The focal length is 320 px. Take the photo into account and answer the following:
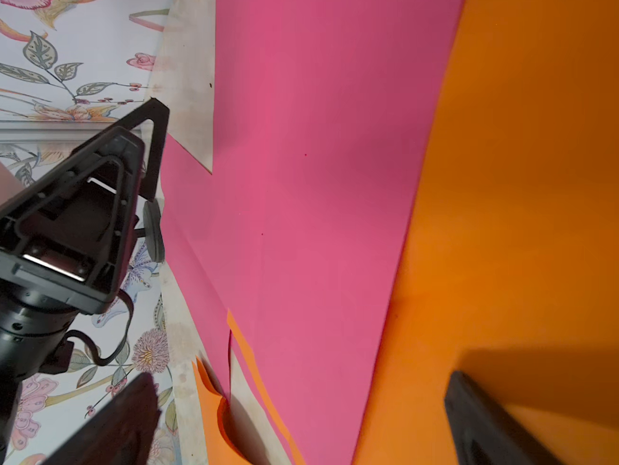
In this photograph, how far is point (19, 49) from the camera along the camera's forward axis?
0.364 meters

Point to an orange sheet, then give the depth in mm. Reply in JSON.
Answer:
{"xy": [594, 187], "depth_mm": 64}

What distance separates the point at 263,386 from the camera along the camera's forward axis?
0.227 meters

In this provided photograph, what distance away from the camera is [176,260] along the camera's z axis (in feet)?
1.520

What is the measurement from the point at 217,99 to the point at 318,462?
23.0cm

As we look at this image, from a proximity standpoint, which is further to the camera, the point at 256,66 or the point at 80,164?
the point at 256,66

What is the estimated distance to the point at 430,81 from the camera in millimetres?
87

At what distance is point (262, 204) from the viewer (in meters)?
0.190

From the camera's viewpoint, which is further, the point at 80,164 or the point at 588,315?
the point at 80,164

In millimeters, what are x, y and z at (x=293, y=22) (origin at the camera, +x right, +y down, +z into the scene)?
(-8, -87, 137)

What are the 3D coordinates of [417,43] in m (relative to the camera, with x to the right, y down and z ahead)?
(0.030, -0.050, 0.089)

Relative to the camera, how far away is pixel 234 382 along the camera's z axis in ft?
0.958

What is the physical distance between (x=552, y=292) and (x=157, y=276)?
29.75 inches

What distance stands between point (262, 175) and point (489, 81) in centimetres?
12.9

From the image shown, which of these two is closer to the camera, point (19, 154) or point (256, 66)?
point (256, 66)

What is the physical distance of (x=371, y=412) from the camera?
13.3cm

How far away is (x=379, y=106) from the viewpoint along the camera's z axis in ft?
0.341

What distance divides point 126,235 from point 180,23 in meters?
0.245

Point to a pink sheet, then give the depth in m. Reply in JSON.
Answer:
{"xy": [299, 187], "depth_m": 0.151}
